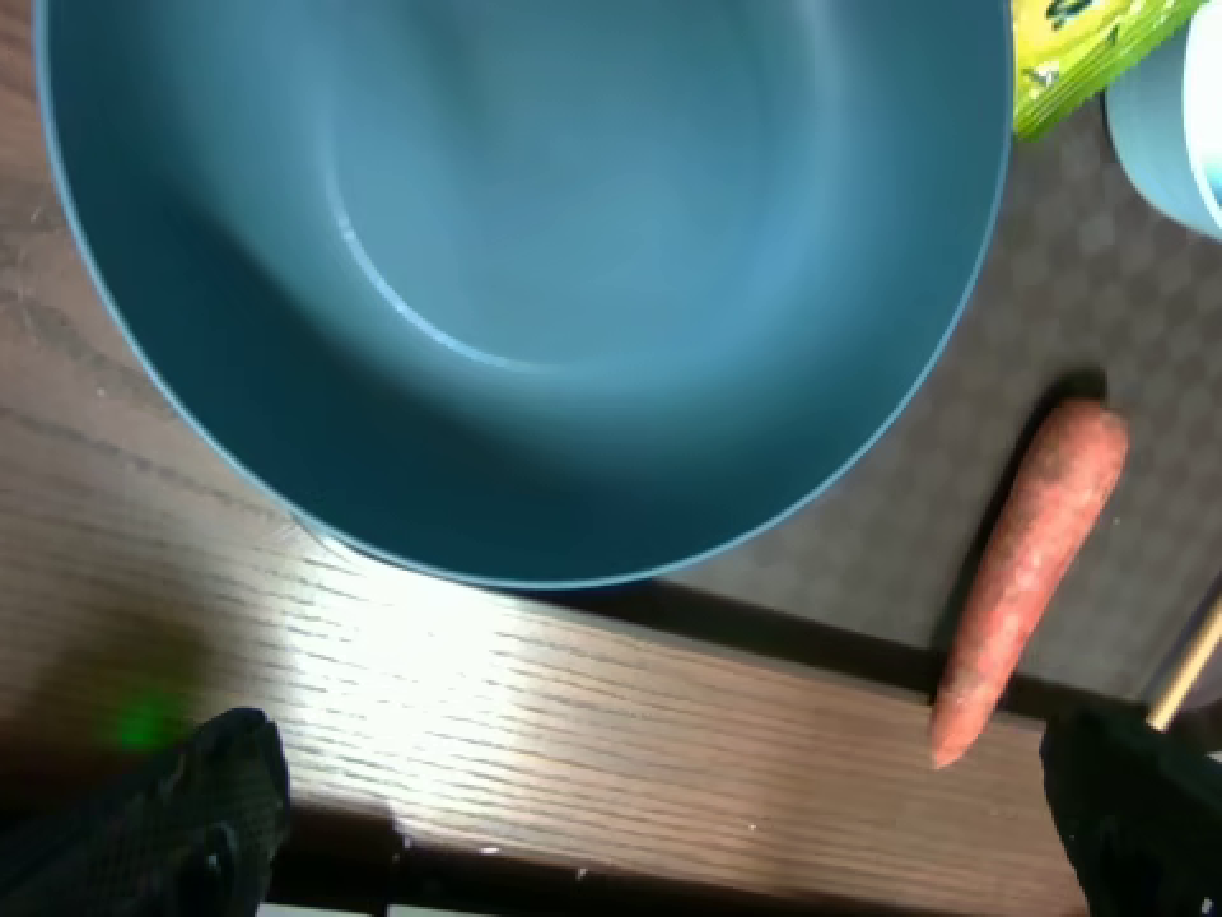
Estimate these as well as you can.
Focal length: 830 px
### As seen in the frame, should the carrot near <1073, 462> be carried up or down to reach the yellow-green snack packet near <1085, 39>?
Up.

### Should the yellow-green snack packet near <1085, 39> be moved right or left so that it lands in the horizontal middle of the photo?
Left.

